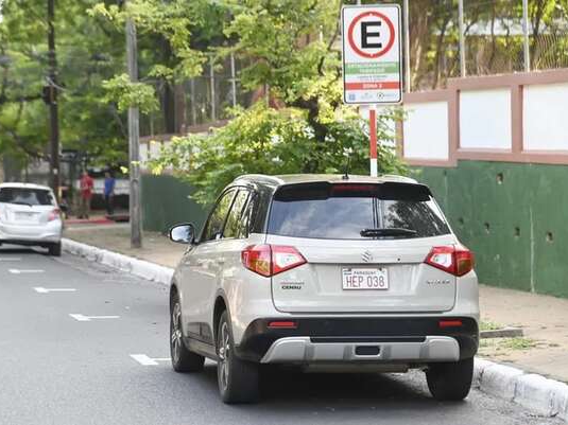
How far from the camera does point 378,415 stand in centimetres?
1001

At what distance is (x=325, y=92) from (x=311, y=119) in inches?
16.3

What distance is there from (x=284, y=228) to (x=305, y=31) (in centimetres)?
939

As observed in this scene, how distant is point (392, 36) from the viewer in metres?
14.9

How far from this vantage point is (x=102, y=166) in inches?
2174

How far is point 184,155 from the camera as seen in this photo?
19.4 metres

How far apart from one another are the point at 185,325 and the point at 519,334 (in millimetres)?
3497

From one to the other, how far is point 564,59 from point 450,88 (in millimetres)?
3643

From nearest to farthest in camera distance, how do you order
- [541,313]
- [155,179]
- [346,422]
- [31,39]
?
[346,422], [541,313], [155,179], [31,39]

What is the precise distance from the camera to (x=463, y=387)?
10590 millimetres

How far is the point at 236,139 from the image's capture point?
735 inches

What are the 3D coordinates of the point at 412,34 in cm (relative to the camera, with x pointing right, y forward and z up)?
(202, 2291, 281)

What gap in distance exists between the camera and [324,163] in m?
18.3

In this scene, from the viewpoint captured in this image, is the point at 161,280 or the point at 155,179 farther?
the point at 155,179

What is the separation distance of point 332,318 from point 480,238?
10.9 m

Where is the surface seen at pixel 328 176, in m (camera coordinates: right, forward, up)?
(0.33, 10.78, 0.27)

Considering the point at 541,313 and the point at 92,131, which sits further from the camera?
the point at 92,131

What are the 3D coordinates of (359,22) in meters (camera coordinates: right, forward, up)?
(0.77, 14.85, 1.94)

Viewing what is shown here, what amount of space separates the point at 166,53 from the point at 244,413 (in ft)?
95.9

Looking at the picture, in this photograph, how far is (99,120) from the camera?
5166cm

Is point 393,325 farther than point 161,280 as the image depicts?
No

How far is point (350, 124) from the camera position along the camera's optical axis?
1863 centimetres

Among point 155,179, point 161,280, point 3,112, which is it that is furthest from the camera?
point 3,112
